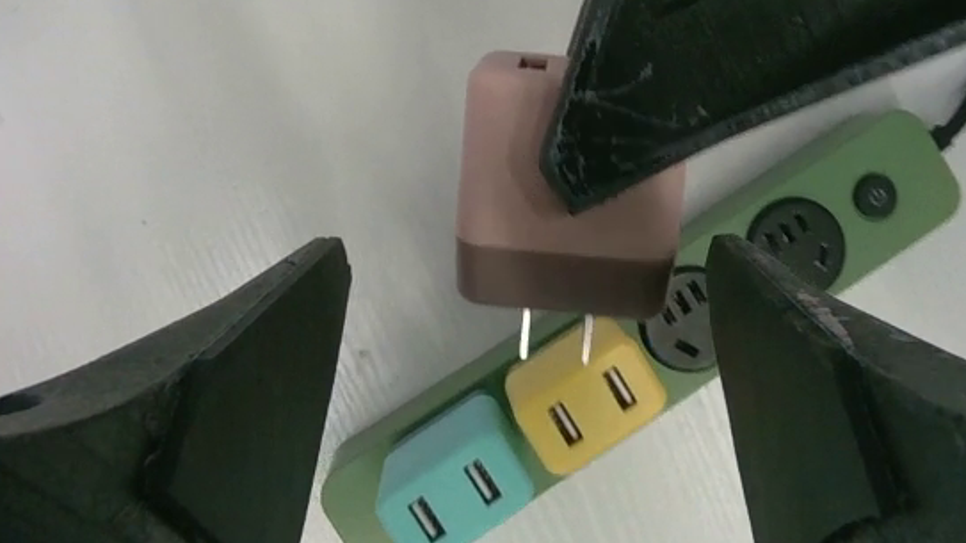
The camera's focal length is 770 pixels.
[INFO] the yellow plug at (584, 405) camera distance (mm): 213
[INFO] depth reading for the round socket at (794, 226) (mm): 268
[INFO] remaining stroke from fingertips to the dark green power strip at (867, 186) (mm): 84
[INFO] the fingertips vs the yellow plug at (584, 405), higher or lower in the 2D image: higher
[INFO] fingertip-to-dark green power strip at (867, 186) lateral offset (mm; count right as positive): 120
